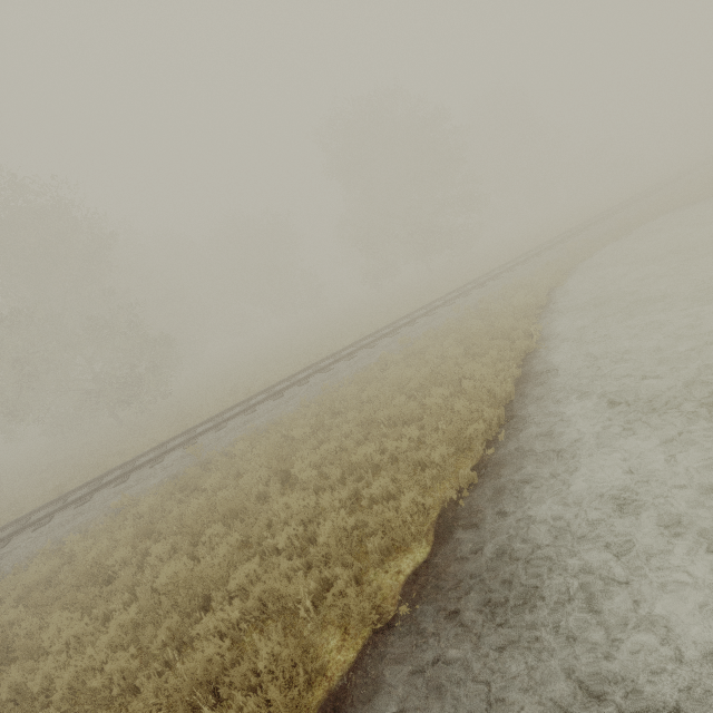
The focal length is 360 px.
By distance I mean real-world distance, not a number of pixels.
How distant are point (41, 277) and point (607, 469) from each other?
31000 mm

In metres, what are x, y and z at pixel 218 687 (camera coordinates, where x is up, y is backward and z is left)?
(-4.28, -4.60, 1.78)

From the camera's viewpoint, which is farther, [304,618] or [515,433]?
[515,433]

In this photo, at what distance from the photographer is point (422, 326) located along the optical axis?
55.1 ft

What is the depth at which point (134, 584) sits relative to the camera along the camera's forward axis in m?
7.36

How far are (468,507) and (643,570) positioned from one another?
91.6 inches

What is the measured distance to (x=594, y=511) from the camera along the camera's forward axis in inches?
201

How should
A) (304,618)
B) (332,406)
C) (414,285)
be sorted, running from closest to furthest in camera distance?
(304,618) → (332,406) → (414,285)

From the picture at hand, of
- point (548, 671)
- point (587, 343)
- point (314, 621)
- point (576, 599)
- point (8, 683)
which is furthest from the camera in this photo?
point (587, 343)

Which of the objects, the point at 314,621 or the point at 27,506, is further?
the point at 27,506

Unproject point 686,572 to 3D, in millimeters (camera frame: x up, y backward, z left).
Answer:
(-2440, -4035, -3739)

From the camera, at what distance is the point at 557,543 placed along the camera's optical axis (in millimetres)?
4875

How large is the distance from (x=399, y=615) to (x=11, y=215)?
28.2 metres

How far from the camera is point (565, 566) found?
455 cm

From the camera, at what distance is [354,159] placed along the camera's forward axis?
102 feet

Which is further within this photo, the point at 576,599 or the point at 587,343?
the point at 587,343

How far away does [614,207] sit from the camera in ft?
87.9

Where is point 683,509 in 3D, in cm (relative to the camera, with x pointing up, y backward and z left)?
(-202, -470, -431)

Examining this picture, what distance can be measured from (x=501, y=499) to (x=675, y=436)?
305cm

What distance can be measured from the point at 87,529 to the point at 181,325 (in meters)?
34.9

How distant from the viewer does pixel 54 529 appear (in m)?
11.2
